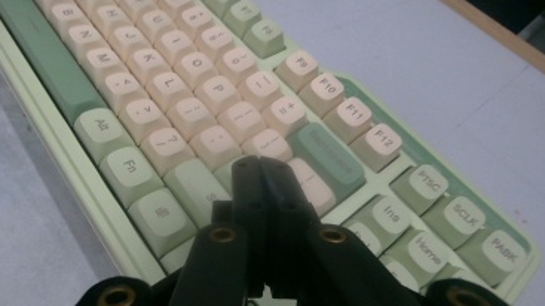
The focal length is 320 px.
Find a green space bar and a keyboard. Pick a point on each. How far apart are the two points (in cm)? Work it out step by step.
Green space bar: at (66, 82), depth ≈ 14.3 cm
Keyboard: at (167, 85), depth ≈ 15.1 cm
Gap across the image ≈ 4.4 cm
Depth gap = 15.1 - 14.3 = 0.8 cm
Total distance = √(gap across the image² + depth gap²) = √(4.4² + 0.8²) = 4.5 cm
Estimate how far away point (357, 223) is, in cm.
13.0
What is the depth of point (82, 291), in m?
0.13
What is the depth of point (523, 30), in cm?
122.0
